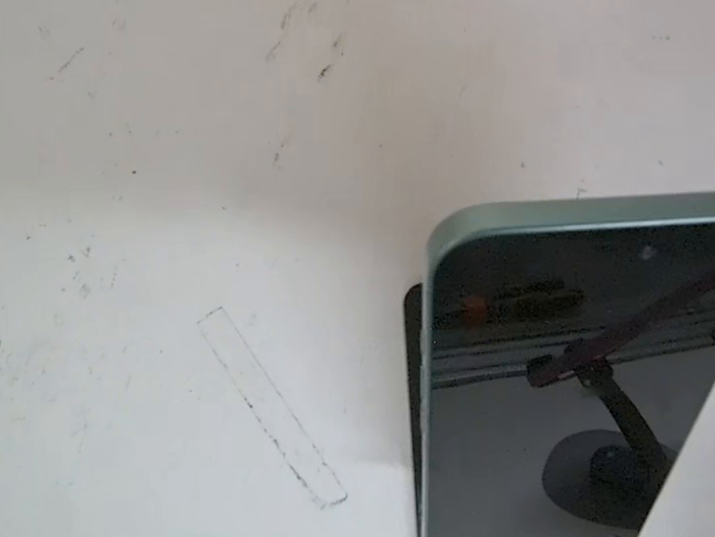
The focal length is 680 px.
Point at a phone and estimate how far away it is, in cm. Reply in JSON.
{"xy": [577, 311], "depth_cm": 15.5}
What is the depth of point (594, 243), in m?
0.141
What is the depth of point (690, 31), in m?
0.333
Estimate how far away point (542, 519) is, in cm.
21.7
